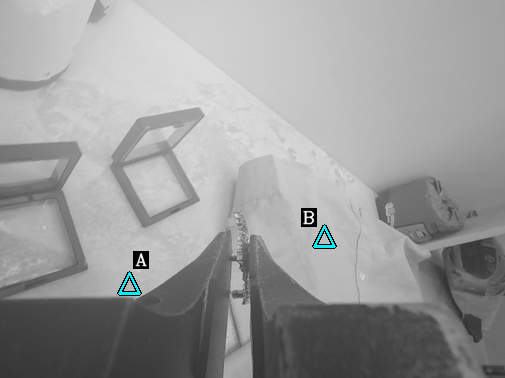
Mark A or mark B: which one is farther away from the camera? Mark B sits farther back.
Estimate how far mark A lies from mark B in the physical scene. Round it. Around 29 centimetres.
